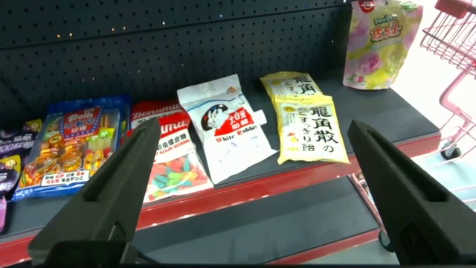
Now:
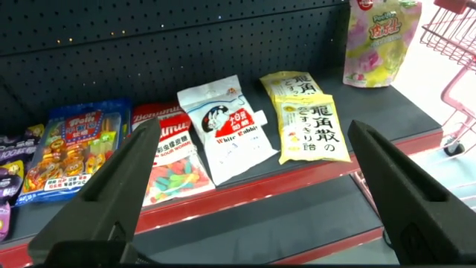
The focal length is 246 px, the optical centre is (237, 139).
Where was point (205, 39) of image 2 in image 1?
[206, 37]
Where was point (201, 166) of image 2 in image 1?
[200, 164]
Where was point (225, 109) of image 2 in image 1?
[225, 107]
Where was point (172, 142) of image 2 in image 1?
[171, 140]
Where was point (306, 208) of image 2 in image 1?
[303, 208]
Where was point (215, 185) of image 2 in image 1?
[213, 184]
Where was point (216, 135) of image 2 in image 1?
[216, 134]
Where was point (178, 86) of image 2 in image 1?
[178, 84]
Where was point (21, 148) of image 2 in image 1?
[19, 143]
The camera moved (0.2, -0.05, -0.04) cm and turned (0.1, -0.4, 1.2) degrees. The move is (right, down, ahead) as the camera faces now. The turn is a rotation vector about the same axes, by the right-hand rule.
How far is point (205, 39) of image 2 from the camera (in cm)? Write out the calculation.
Match in image 1: (206, 37)
Lens distortion: small
With the camera's turn undone = (206, 37) rotated by (-0.1, 0.4, -1.2) degrees = (206, 38)
Parallax in x = 206 − 205 = 1 px, too small to triangulate
Estimated depth ≈ 54.1 cm
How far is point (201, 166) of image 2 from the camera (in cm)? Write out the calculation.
Match in image 1: (200, 164)
Lens distortion: small
With the camera's turn undone = (200, 164) rotated by (-0.1, 0.4, -1.2) degrees = (202, 165)
Parallax in x = 202 − 201 = 1 px, too small to triangulate
Estimated depth ≈ 45.3 cm
